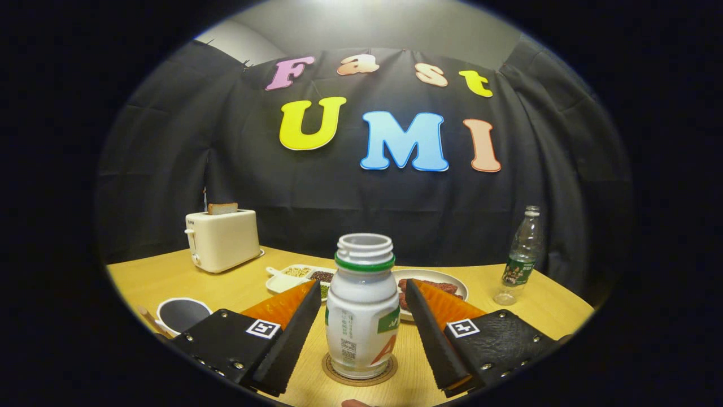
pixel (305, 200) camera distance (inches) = 27.9
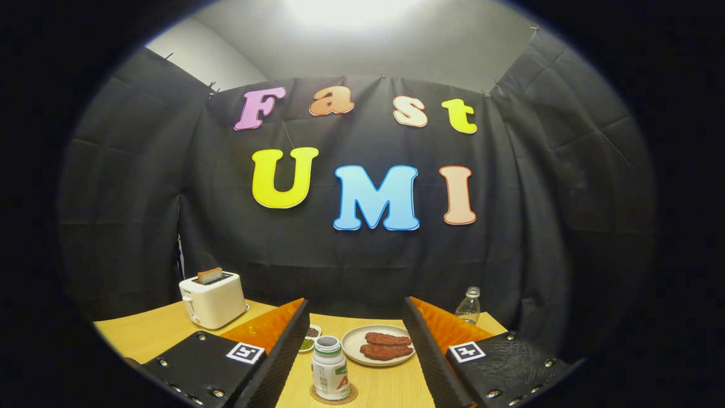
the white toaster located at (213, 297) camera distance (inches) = 16.0
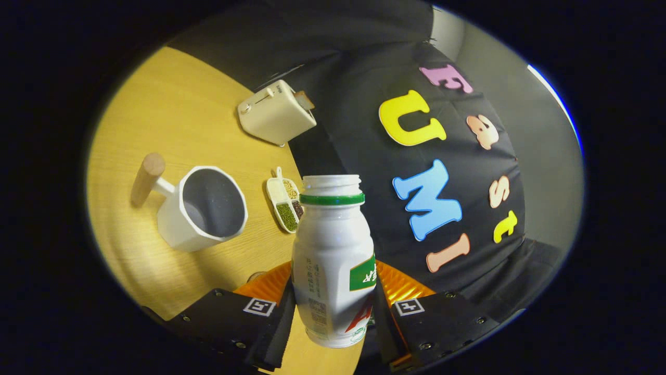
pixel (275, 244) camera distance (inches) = 12.3
